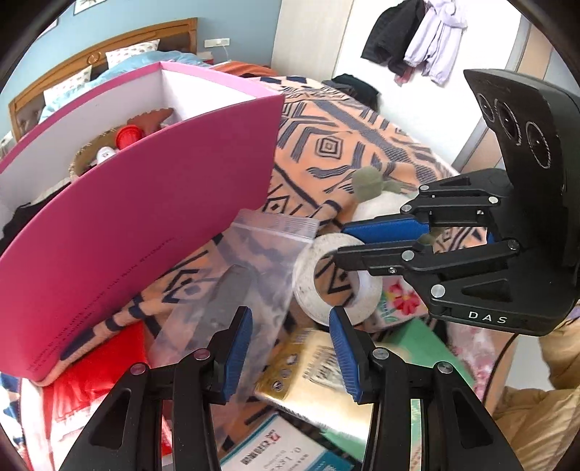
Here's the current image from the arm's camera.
Query: Estimate the camera's range to the surface at (348,79). Give it in centimetres. Answer in a sentence.
Result: The surface at (348,79) is at a depth of 116.8cm.
Query: Estimate the camera's range to the surface at (206,325). Give it in centimetres. Answer in a sentence.
Result: The surface at (206,325) is at a depth of 12.7cm.
Query: Estimate the camera's range to the surface at (267,351). Give it in centimetres. Answer in a sentence.
Result: The surface at (267,351) is at a depth of 12.7cm.
